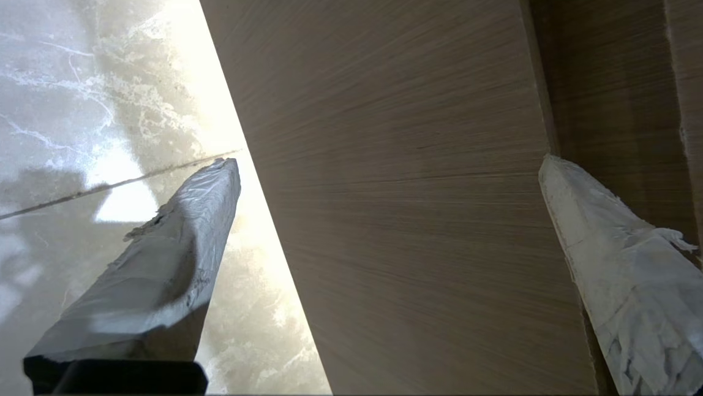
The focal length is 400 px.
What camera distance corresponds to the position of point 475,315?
0.156 metres

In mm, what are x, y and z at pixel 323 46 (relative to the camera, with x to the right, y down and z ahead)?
(-13, -68, 177)

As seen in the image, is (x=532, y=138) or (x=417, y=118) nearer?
(x=532, y=138)

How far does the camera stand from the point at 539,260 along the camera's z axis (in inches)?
4.88

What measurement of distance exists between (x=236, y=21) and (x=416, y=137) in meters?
0.165

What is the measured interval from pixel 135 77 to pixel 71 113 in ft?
0.249

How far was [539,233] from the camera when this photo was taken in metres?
0.121

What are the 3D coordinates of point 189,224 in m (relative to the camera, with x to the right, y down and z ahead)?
(-0.035, 0.005, 0.085)

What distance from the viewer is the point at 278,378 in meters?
0.552

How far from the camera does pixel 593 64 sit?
10.8 centimetres

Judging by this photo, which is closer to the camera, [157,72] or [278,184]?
[278,184]

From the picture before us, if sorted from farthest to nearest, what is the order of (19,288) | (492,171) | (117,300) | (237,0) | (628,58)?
(19,288), (237,0), (492,171), (628,58), (117,300)

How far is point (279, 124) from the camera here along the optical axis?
236 millimetres

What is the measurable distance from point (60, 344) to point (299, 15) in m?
0.166

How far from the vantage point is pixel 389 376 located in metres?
0.231

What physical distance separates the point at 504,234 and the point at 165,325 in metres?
0.105

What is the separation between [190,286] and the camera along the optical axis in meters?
0.078

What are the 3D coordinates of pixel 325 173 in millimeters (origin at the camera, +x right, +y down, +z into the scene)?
(-14, -13, 212)

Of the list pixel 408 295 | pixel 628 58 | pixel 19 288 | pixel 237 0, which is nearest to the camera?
pixel 628 58

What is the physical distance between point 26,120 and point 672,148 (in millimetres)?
520

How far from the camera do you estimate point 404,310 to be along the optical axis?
194 millimetres

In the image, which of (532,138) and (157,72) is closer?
(532,138)
